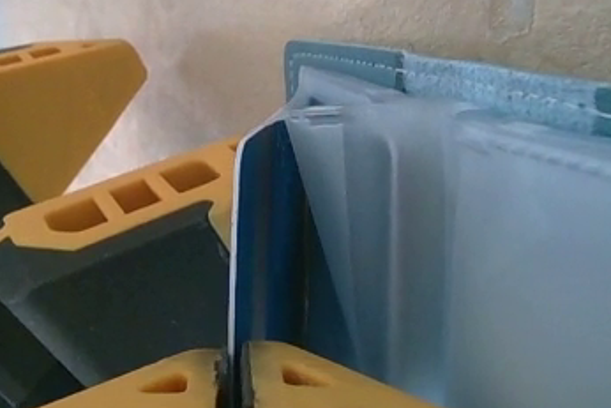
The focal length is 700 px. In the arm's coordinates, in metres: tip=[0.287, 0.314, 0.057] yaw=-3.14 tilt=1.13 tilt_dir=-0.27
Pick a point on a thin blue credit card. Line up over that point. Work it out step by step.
Thin blue credit card: pixel (260, 237)
Where the gripper would land: (389, 335)
Error right in the image ≈ -0.013 m
Error up in the image ≈ 0.013 m
Image right, in the arm's axes = (cos(yaw), sin(yaw)) = (cos(-3.14), sin(-3.14)) = (-1.000, -0.002)
Image up, in the arm's axes = (-sin(yaw), cos(yaw)) = (0.002, -1.000)
Move = error right × image right + error up × image up = -0.013 × (-1.000, -0.002) + 0.013 × (0.002, -1.000) = (0.013, -0.013) m
Goal = tip + move = (0.287, 0.314) + (0.013, -0.013) = (0.300, 0.301) m
Distance to move = √(0.013² + (-0.013)²) = 0.018 m
Lined up already (within 0.02 m)? 0.018 < 0.02, so yes
